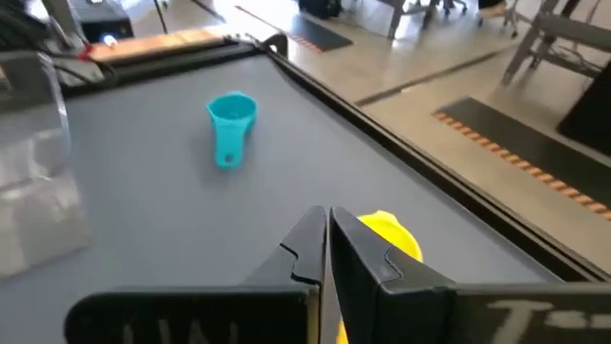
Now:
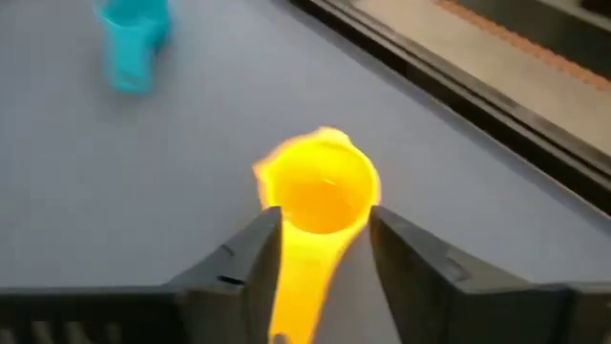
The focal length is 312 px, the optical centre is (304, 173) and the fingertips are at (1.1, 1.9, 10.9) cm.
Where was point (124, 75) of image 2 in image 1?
[227, 155]
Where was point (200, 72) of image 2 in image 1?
[277, 157]
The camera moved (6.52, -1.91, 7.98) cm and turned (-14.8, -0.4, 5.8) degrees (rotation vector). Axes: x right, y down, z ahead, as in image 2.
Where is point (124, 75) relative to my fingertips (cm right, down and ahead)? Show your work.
In image 1: (227, 155)
Lens distortion: small
Corrected for the turn = (227, 155) rotated by (14.8, 0.4, -5.8) degrees = (220, 80)
Parallax in x = 220 - 124 = 96 px
Pixels from centre = 220 - 304 = -84 px
Depth = (focal length · move right - pixels from centre · move ahead) / parallax = (312 · 6.52 - (-84) · 7.98) / 96 = (2034.24 - (-670.32)) / 96 = 2704.56 / 96 = 28.2 cm
Right of the camera ≈ -16.5 cm
Down from the camera ≈ -8.9 cm
Offset = (right, down, depth) - fingertips = (-16.5, -8.9, 28.2) - (1.1, 1.9, 10.9) = (-17.6, -10.8, 17.3) cm
Between the fingers? no
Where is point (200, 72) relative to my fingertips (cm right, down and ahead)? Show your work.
In image 1: (277, 157)
Lens distortion: small
Corrected for the turn = (277, 157) rotated by (14.8, 0.4, -5.8) degrees = (272, 76)
Parallax in x = 272 - 200 = 72 px
Pixels from centre = 272 - 304 = -32 px
Depth = (focal length · move right - pixels from centre · move ahead) / parallax = (312 · 6.52 - (-32) · 7.98) / 72 = (2034.24 - (-255.36)) / 72 = 2289.6 / 72 = 31.8 cm
Right of the camera = (x - centre x) · depth / focal length = (200 - 304) · 31.8 / 312 = -10.6 cm
Down from the camera = (y - centre y) · depth / focal length = (72 - 173) · 31.8 / 312 = -10.3 cm
Offset = (right, down, depth) - fingertips = (-10.6, -10.3, 31.8) - (1.1, 1.9, 10.9) = (-11.7, -12.2, 20.9) cm
Between the fingers? no
